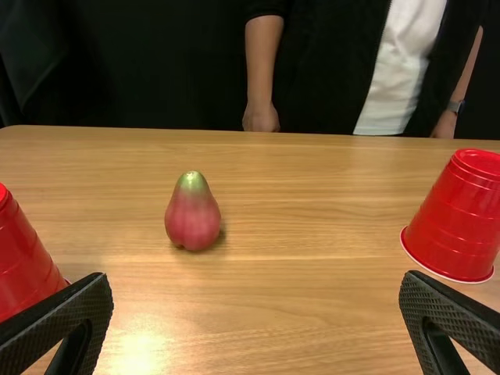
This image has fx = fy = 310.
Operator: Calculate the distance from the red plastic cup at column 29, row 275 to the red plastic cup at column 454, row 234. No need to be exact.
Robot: 36 cm.
